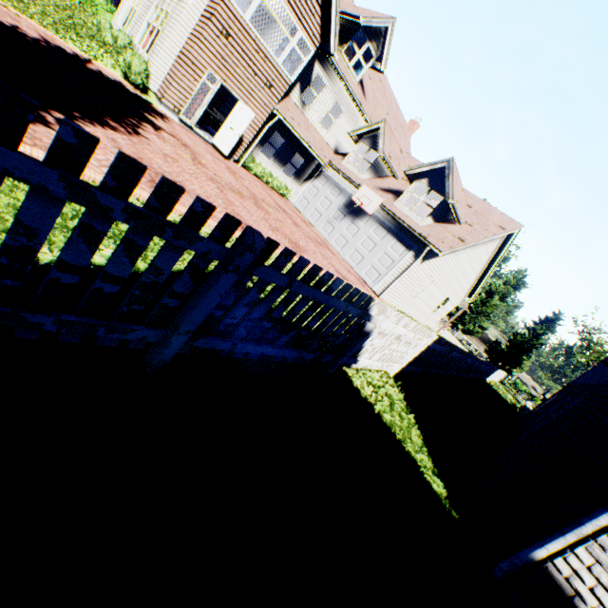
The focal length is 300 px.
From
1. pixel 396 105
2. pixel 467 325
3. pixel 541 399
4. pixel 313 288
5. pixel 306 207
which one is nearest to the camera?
pixel 313 288

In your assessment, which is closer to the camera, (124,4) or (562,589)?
(562,589)

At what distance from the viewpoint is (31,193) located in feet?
4.24

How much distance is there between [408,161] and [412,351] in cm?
1892

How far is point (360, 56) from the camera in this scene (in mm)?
16641

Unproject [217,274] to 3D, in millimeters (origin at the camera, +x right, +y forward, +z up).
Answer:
(-597, 2088, 206)

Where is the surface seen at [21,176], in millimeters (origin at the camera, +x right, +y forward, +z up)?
(-1119, 1203, 506)

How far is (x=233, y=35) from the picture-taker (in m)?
12.2

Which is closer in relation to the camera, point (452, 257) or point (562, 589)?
point (562, 589)

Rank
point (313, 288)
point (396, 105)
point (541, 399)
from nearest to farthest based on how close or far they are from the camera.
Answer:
point (313, 288) → point (396, 105) → point (541, 399)

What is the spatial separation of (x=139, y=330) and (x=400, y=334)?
4.22m

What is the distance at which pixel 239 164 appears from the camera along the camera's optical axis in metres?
16.1

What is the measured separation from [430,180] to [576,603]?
15.9 m

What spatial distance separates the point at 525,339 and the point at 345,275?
4131cm

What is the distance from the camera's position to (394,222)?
51.9 feet

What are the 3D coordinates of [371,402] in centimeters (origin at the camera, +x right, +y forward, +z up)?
(108, 486, -157)

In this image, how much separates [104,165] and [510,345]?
51518mm

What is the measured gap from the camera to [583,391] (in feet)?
37.7

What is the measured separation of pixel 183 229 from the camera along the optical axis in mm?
1729

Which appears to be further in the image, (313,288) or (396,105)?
(396,105)

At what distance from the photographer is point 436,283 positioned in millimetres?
17656

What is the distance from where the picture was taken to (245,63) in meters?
13.1

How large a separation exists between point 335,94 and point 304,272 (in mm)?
14103
